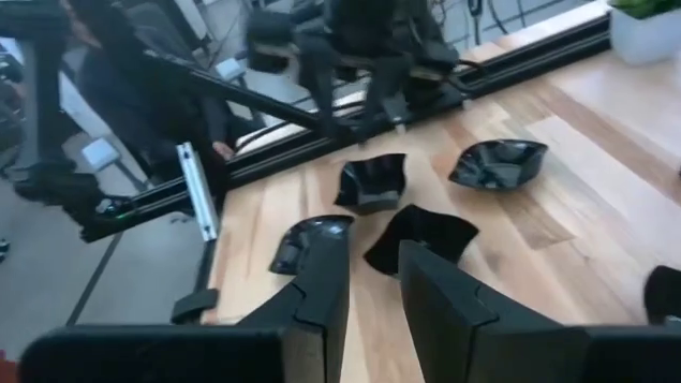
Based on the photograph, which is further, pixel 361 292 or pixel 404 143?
pixel 404 143

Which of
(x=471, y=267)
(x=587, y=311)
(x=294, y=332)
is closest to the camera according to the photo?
(x=294, y=332)

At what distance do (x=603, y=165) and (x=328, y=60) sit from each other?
30.4 cm

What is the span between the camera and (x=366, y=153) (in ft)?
1.777

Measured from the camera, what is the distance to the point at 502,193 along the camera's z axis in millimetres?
385

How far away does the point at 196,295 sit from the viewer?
44.7 cm

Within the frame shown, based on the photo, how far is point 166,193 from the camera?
62.0 cm

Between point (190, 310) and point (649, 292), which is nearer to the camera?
point (649, 292)

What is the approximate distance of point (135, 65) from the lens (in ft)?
1.476

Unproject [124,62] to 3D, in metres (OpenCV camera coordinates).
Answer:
(-0.278, -0.166, 0.445)

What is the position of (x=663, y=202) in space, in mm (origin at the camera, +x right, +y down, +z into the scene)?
(290, 10, 309)

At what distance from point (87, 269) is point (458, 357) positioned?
2.669 m

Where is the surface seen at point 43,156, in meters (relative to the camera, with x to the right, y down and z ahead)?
(-0.454, -0.054, 0.527)

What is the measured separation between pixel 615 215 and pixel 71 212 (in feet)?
2.486

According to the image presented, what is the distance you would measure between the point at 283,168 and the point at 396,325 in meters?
0.354

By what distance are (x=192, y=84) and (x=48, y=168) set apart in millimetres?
279

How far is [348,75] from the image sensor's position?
31.5cm

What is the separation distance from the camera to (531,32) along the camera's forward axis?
1.930 feet

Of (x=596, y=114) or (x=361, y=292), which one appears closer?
(x=361, y=292)

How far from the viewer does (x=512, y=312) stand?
0.062 m

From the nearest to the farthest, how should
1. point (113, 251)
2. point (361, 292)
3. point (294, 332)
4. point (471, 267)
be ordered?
1. point (294, 332)
2. point (471, 267)
3. point (361, 292)
4. point (113, 251)

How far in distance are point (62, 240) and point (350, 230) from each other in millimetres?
3019

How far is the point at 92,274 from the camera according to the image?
2096 mm
